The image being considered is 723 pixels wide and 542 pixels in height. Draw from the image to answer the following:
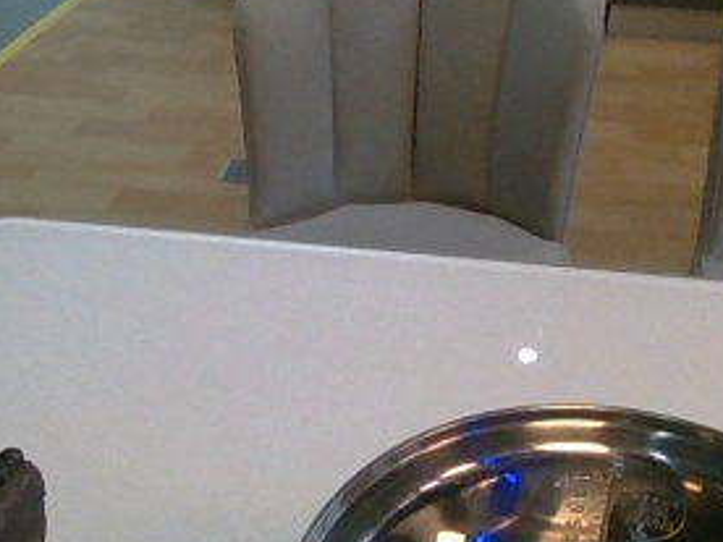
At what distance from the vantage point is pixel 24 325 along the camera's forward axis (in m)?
0.75

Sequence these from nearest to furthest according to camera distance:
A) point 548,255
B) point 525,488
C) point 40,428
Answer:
point 525,488
point 40,428
point 548,255

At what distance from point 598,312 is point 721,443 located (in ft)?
1.14

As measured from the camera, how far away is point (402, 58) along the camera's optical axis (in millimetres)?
1438

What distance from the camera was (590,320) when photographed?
2.504 ft

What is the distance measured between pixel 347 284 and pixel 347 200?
0.73 metres

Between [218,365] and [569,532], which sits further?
[218,365]

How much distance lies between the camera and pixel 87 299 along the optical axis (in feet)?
2.55

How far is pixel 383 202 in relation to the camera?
1.53 meters

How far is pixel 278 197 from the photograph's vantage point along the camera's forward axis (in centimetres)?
145.8

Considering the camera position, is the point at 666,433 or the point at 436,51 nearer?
the point at 666,433

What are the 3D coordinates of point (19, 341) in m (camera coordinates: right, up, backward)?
(-0.239, -0.049, -0.732)

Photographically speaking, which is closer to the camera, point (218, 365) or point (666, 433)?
point (666, 433)

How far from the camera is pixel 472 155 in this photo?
1.46m

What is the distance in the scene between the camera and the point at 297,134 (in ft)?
4.70

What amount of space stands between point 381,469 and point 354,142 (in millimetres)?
1108

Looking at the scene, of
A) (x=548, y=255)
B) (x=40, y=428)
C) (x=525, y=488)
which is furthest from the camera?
(x=548, y=255)

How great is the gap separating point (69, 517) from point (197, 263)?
0.28 metres

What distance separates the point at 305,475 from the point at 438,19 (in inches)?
36.33

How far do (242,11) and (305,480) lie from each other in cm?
86.5

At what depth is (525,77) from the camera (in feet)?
4.46

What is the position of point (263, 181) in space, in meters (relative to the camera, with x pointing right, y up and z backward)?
(-0.134, 0.122, -1.441)

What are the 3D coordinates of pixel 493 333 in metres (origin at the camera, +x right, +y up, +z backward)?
(0.094, -0.045, -0.746)
